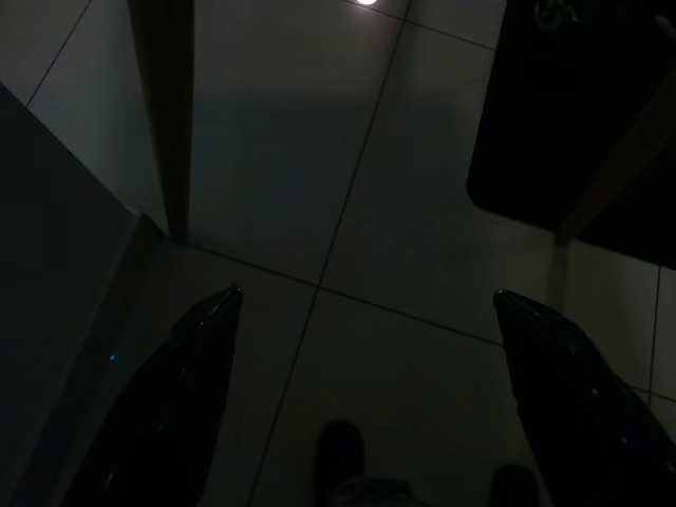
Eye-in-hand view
The depth of point (638, 271) is 759 millimeters.
By my estimate, point (23, 129) is 370 millimeters from the camera.
From the lens, point (127, 220) is about 589 millimeters away.
Point (60, 477) has a depth from the camera of 592 millimeters.
Point (268, 417) has a depth from the camera of 640 millimeters.
The range from the camera to point (437, 327) is 701 millimeters.
The range from the camera to point (372, 300) is 705 millimeters.
The vector from point (127, 220) to point (638, 271) has a length of 861 millimeters.
